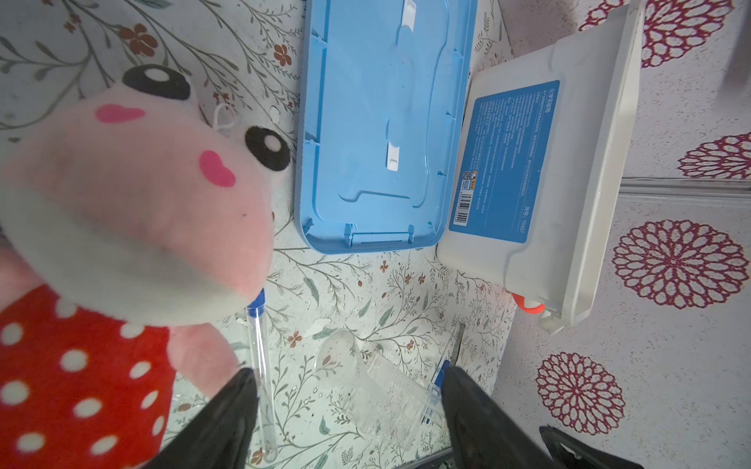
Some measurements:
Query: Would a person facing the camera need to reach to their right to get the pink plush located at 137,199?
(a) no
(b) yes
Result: b
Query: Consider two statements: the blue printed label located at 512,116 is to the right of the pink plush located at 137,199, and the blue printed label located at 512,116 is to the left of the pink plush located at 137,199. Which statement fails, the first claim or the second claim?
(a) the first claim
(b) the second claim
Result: b
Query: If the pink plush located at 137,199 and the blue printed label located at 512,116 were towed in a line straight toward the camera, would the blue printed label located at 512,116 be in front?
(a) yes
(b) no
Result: b
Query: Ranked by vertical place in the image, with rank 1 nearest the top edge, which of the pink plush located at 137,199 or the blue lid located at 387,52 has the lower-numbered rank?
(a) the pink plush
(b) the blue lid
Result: b
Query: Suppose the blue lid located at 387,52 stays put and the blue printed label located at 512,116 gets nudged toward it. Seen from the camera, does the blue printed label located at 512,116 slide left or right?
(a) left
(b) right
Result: a
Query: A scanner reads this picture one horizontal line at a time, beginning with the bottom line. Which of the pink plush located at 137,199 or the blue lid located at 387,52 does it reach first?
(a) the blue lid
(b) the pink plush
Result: b
